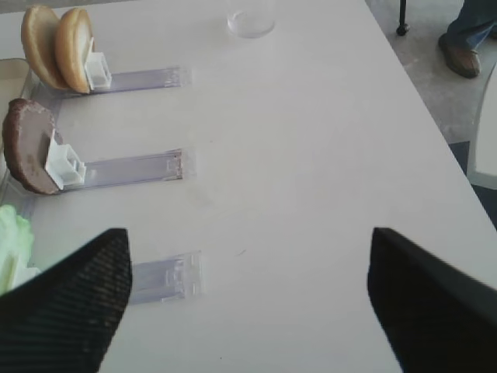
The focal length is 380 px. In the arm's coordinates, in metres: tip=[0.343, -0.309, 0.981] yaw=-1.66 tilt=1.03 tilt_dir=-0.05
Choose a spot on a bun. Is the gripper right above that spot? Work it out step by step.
Bun: at (73, 36)
Spot straight below the gripper: below the picture
Gap right in the picture ≈ -0.194 m
Gap up in the picture ≈ 0.311 m
Picture right, in the arm's axes = (cos(yaw), sin(yaw)) = (cos(-1.66), sin(-1.66)) = (-0.089, -0.996)
Picture up, in the arm's axes = (-sin(yaw), cos(yaw)) = (0.996, -0.089)
Move = gap right × picture right + gap up × picture up = -0.194 × (-0.089, -0.996) + 0.311 × (0.996, -0.089) = (0.327, 0.166) m
New position = tip + move = (0.343, -0.309) + (0.327, 0.166) = (0.670, -0.143) m
Distance to move = √(0.327² + 0.166²) = 0.367 m
Lined up (within 0.02 m)? 0.367 ≥ 0.02, so no
